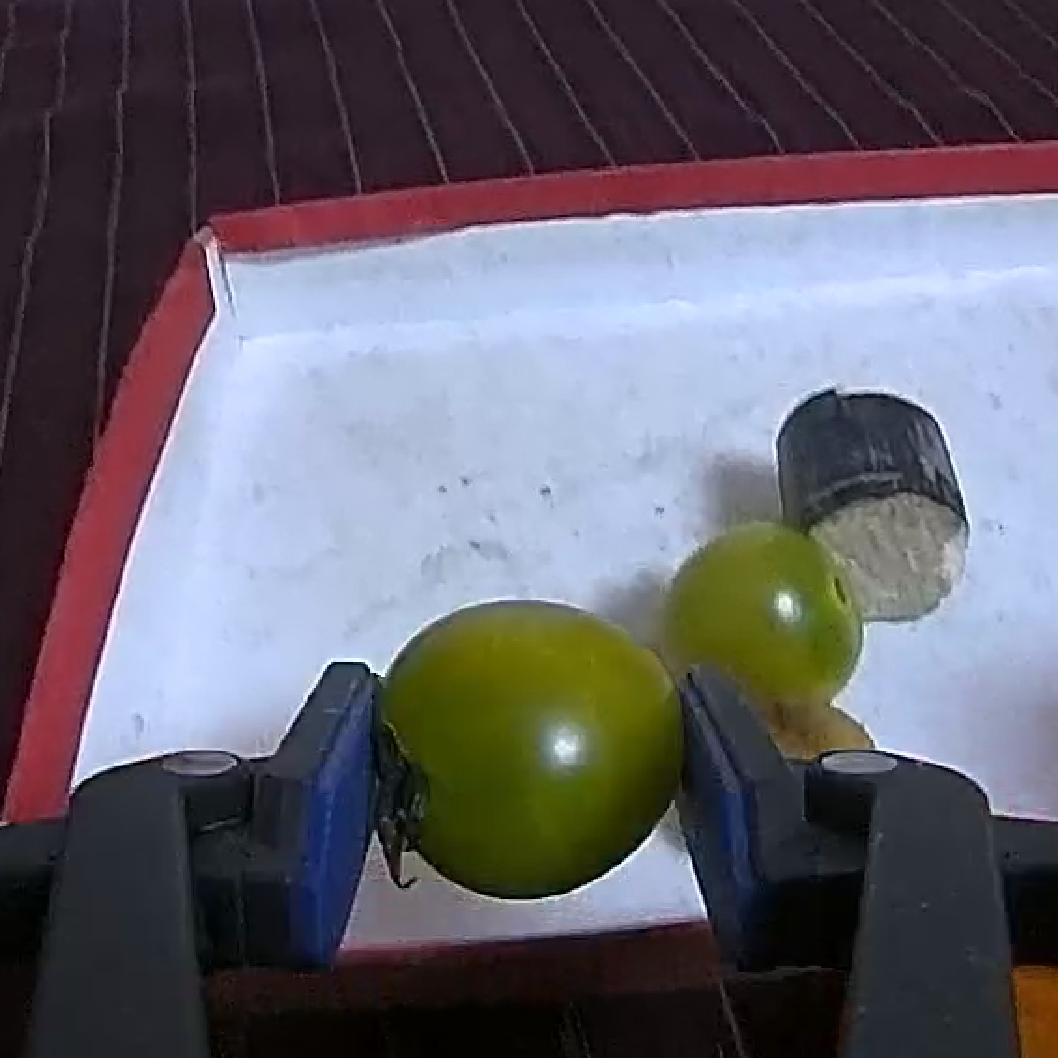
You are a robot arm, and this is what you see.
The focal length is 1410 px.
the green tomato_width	3 centimetres
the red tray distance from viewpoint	24 centimetres
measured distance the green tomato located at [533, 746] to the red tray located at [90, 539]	14 centimetres
